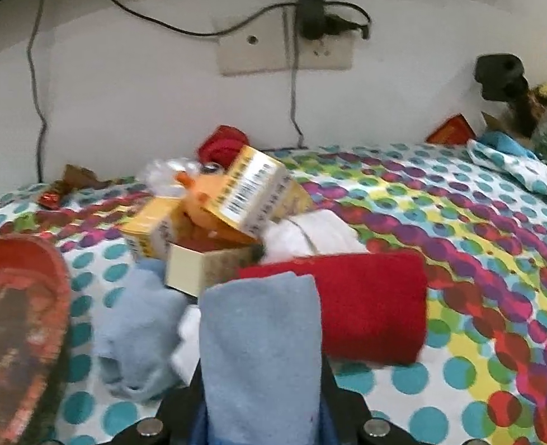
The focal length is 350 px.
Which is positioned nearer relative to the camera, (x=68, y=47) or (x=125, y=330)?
(x=125, y=330)

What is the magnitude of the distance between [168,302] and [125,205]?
8.82 inches

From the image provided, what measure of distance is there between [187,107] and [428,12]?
0.36 m

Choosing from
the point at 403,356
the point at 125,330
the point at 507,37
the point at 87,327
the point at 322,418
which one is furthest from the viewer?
the point at 507,37

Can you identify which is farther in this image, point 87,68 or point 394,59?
point 394,59

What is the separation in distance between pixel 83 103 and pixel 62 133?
5.5 cm

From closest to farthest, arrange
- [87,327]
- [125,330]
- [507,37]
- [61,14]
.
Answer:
[125,330] → [87,327] → [61,14] → [507,37]

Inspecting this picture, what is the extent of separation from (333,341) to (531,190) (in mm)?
379

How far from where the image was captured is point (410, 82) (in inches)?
17.50

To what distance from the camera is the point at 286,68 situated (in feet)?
1.36

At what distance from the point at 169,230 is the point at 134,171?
0.25 m

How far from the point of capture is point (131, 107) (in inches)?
16.26

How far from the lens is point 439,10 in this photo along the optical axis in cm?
38.5

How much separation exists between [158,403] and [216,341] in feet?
0.41

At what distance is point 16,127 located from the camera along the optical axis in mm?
385

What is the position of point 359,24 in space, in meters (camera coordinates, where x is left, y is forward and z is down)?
(-0.109, 0.377, -0.255)

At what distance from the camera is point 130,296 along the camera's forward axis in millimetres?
187

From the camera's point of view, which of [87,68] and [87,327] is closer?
[87,327]

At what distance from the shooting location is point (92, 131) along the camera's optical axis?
0.42 meters

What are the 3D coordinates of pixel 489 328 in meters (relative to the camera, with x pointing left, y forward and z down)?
(-0.156, 0.203, 0.070)

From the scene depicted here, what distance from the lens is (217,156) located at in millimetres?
366

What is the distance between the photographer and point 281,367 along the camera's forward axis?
83 millimetres

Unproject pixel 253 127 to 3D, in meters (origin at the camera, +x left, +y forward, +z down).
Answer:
(0.026, 0.457, -0.130)
